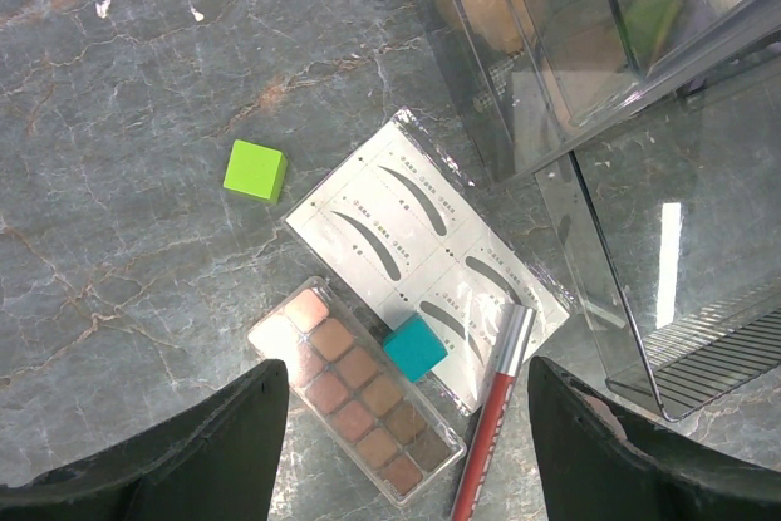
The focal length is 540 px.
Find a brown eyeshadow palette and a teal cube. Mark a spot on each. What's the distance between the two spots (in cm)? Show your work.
Brown eyeshadow palette: at (383, 421), depth ≈ 30.3 cm
Teal cube: at (413, 345), depth ≈ 28.1 cm
Offset in the image plane ≈ 4.7 cm
Depth offset = 30.3 − 28.1 = 2.2 cm
Total distance = √(offset in the image plane² + depth offset²) = √(4.7² + 2.2²) = 5.2 cm
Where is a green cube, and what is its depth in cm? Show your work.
Location: (254, 176)
Edge pixels: (227, 164), (283, 180)
Size in the image = √((283 − 227)² + (180 − 164)²) = 58 px
True size ≈ 2.8 cm
Depth = focal length × true size ÷ size in the image = 540 × 2.8 ÷ 58 = 26.1 cm
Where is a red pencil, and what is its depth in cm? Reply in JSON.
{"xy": [512, 338], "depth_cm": 30.3}
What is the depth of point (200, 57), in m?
0.29
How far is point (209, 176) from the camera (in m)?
0.29
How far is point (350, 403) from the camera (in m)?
0.30
